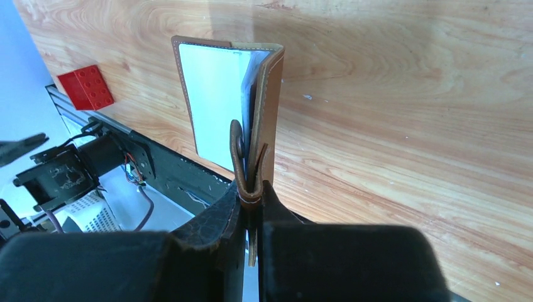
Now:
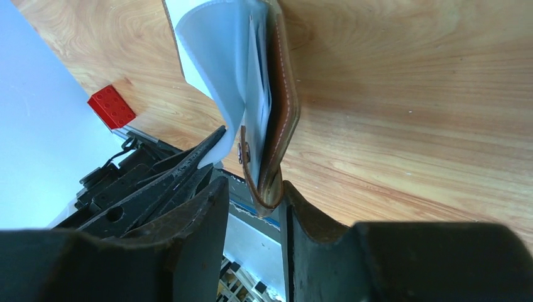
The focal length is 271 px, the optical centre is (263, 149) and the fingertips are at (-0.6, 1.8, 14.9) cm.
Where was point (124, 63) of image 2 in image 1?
[133, 50]
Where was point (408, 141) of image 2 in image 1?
[398, 158]
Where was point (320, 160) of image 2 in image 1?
[320, 166]
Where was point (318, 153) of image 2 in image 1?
[320, 161]
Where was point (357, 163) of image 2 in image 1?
[352, 172]
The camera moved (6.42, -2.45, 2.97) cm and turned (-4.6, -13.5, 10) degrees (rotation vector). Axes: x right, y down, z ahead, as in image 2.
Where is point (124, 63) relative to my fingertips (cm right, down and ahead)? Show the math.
In image 1: (133, 50)
Lens distortion: small
With the camera's turn undone = (133, 50) rotated by (4.6, 13.5, -10) degrees = (186, 52)
Disparity in x = 186 − 124 = 62 px
Pixels from centre = 186 − 263 = -77 px
Depth = (focal length × move right − pixels from centre × move ahead) / disparity = (271 × 6.42 − (-77) × 2.97) / 62 = (1739.82 − (-228.69)) / 62 = 1968.51 / 62 = 31.8 cm
Right of the camera ≈ -16.5 cm
Down from the camera ≈ -10.2 cm
From the fingertips = (right, down, depth) − fingertips = (-16.5, -10.2, 31.8) − (-0.6, 1.8, 14.9) = (-15.9, -12.0, 16.9) cm
Between the fingers? no
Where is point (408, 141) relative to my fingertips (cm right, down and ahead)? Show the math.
In image 1: (398, 158)
Lens distortion: small
With the camera's turn undone = (398, 158) rotated by (4.6, 13.5, -10) degrees = (488, 102)
Disparity in x = 488 − 408 = 80 px
Pixels from centre = 488 − 263 = 225 px
Depth = (focal length × move right − pixels from centre × move ahead) / disparity = (271 × 6.42 − 225 × 2.97) / 80 = (1739.82 − 668.25) / 80 = 1071.57 / 80 = 13.4 cm
Right of the camera = (x − centre x) × depth / focal length = (408 − 263) × 13.4 / 271 = 7.2 cm
Down from the camera = (y − centre y) × depth / focal length = (141 − 149) × 13.4 / 271 = -0.4 cm
From the fingertips = (right, down, depth) − fingertips = (7.2, -0.4, 13.4) − (-0.6, 1.8, 14.9) = (7.8, -2.2, -1.5) cm
Between the fingers? no
